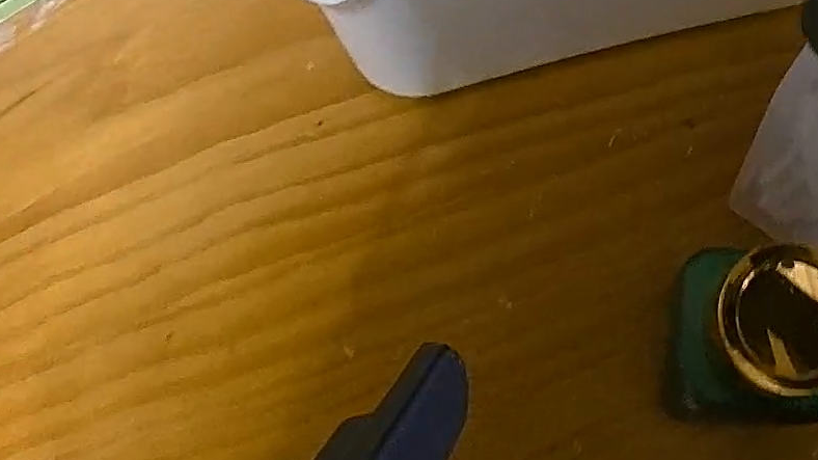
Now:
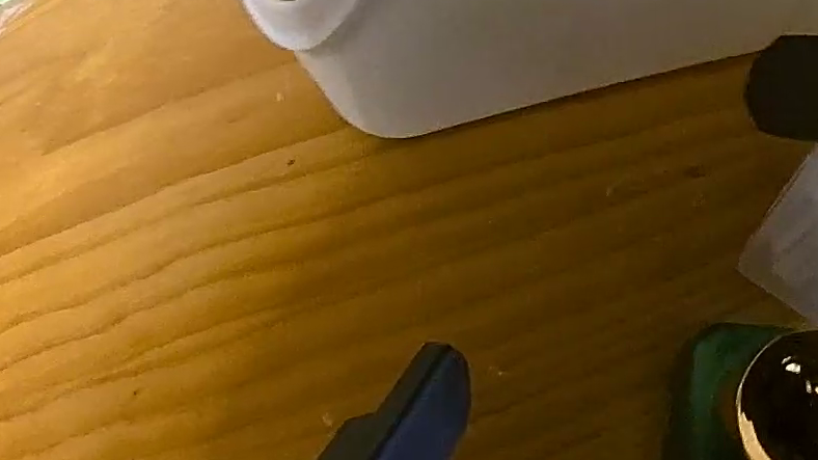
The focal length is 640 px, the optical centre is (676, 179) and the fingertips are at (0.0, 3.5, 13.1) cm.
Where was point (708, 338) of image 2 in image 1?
[698, 261]
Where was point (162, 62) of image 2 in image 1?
[198, 40]
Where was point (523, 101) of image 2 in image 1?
[531, 61]
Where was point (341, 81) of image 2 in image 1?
[365, 40]
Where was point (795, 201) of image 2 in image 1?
[776, 140]
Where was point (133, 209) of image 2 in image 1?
[170, 172]
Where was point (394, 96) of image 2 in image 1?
[415, 55]
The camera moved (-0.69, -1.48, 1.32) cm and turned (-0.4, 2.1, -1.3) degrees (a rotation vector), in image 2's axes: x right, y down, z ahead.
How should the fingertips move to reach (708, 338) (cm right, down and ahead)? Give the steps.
Same point in image 1: (698, 261)
Lens distortion: small
Corrected for the turn = (698, 261) rotated by (0.4, -2.1, 1.3) degrees = (673, 257)
Disparity in y = 257 - 338 = -81 px
Pixels from centre = 257 - 179 = 78 px
Depth = (focal length · move down - pixels from centre · move ahead) / disparity = (640 · (-1.48) - 78 · 1.32) / (-81) = (-947.2 - 102.96) / (-81) = -1050.16 / (-81) = 13.0 cm
Right of the camera = (x - centre x) · depth / focal length = (708 - 676) · 13.0 / 640 = 0.7 cm
Down from the camera = (y - centre y) · depth / focal length = (338 - 179) · 13.0 / 640 = 3.2 cm
From the fingertips = (right, down, depth) - fingertips = (0.7, 3.2, 13.0) - (0.0, 3.5, 13.1) = (0.7, -0.3, -0.1) cm
Between the fingers? yes
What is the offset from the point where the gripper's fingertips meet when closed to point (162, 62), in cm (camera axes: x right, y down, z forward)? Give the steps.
Same point in image 1: (198, 40)
Lens distortion: too large to triangulate
Depth by eye ≈ 14.0 cm
Right of the camera ≈ -15.1 cm
Down from the camera ≈ -3.4 cm
From the fingertips = (right, down, depth) - fingertips = (-15.1, -3.4, 14.0) - (0.0, 3.5, 13.1) = (-15.1, -6.9, 0.9) cm
Between the fingers? no
